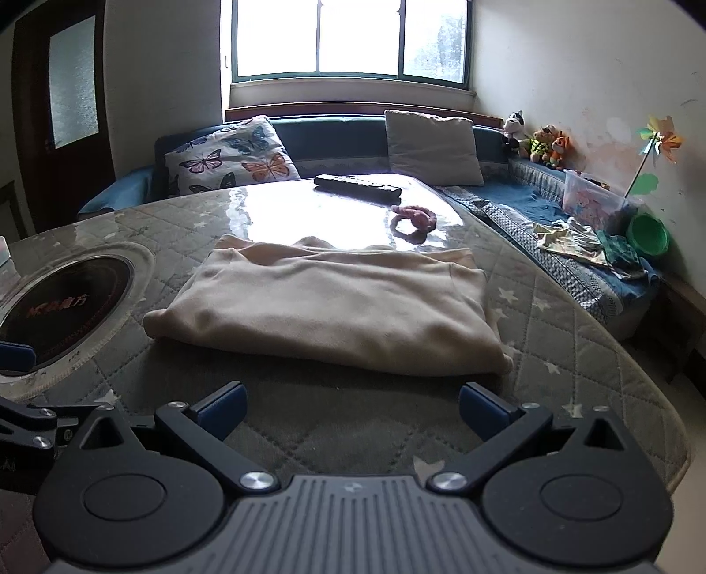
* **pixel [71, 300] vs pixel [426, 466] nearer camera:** Pixel [426, 466].
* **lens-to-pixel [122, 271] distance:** 34 centimeters.
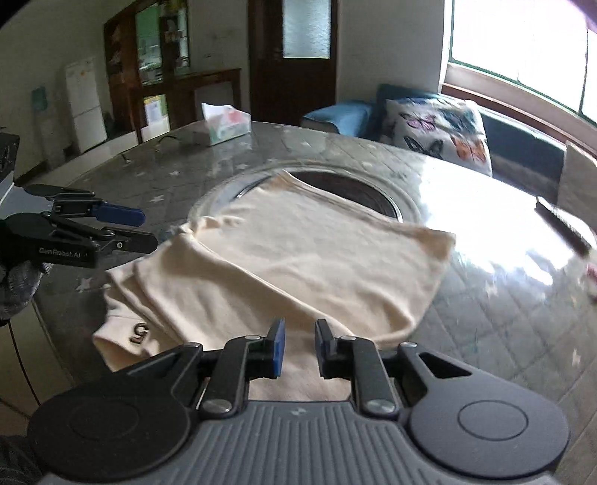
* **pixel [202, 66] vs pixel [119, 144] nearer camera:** Pixel [202, 66].
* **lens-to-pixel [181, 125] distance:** 279 centimeters.
